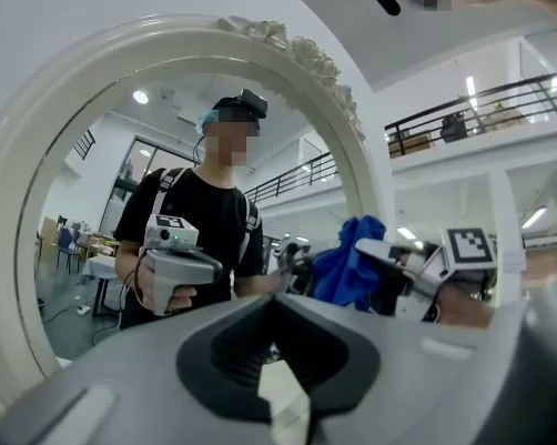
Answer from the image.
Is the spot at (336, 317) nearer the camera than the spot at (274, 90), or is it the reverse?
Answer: The spot at (336, 317).
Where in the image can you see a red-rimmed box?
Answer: Not found.
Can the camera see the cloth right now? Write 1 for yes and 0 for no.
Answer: 1
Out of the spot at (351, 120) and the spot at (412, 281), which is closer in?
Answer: The spot at (412, 281).
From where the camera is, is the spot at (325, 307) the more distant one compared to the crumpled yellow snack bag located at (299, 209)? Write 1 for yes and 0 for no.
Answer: No crumpled yellow snack bag visible.
